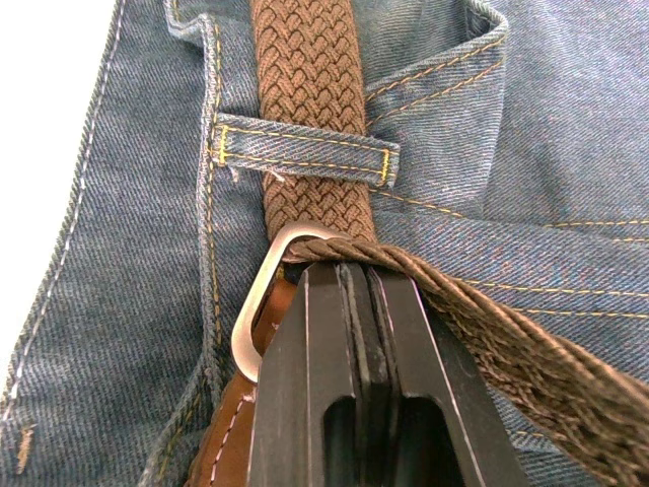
Is the braided belt seen at (309, 70) nearer to the point the photo was taken from than the silver buckle seen at (255, 298)? Write 1 for yes and 0 for no.
Answer:
0
Tell me the distance between the camera and the point at (307, 257). I need it in mm. A rough figure will do.
Answer:
87 mm
How far away from the viewer does the point at (302, 235) sit? I need it in mm. A rough figure will do.
Answer:
94 mm
The point at (313, 326) — depth? I need it in mm. A rough figure will do.
Answer:
64 mm
Tell me which of the point at (124, 66) and the point at (338, 278) is more distant from the lens.
Answer:
the point at (124, 66)
